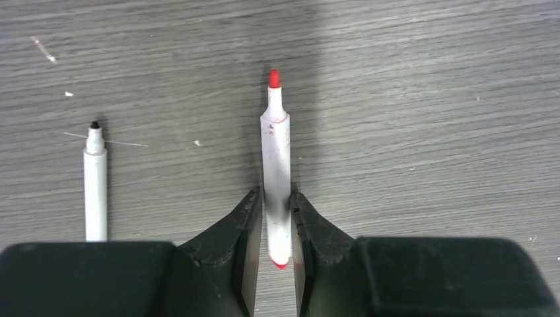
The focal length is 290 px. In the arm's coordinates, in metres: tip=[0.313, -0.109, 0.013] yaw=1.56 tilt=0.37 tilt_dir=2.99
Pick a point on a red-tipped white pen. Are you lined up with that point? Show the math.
Red-tipped white pen: at (275, 118)
Where the gripper would land: (274, 194)
Gap right in the image ≈ 0.000 m
Gap up in the image ≈ 0.045 m
Image right, in the arm's axes = (cos(yaw), sin(yaw)) = (cos(1.56), sin(1.56)) = (0.011, 1.000)
Image up, in the arm's axes = (-sin(yaw), cos(yaw)) = (-1.000, 0.011)
Move = gap right * image right + gap up * image up = 0.000 * (0.011, 1.000) + 0.045 * (-1.000, 0.011) = (-0.045, 0.000) m
Goal = tip + move = (0.313, -0.109) + (-0.045, 0.000) = (0.268, -0.109) m
Length of the move = sqrt((-0.045)^2 + 0.000^2) = 0.045 m
Lined up (within 0.02 m)? 0.045 >= 0.02, so no
